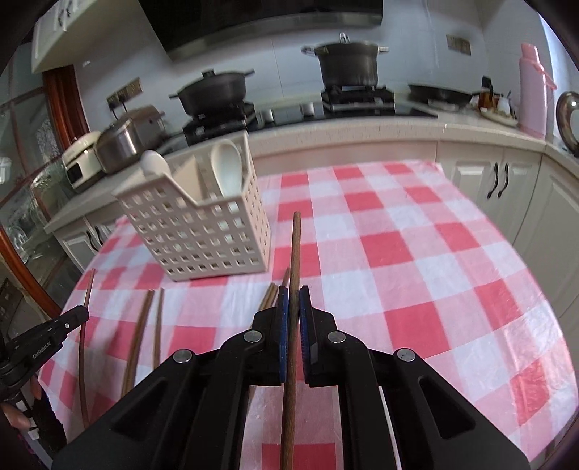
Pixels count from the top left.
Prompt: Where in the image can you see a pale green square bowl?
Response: Not in this picture.

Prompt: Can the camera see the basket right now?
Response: Yep.

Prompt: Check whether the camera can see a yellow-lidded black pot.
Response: Nope.

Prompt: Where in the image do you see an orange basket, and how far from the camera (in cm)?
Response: Orange basket not visible.

